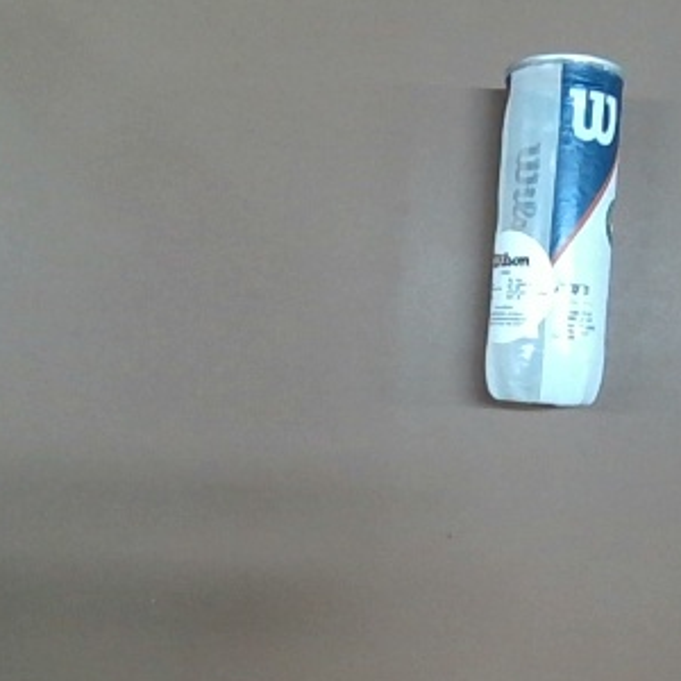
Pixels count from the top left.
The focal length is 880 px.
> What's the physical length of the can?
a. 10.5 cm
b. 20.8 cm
b
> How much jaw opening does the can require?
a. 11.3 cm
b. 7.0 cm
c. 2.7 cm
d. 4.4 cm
b
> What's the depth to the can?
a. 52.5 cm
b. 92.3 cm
a
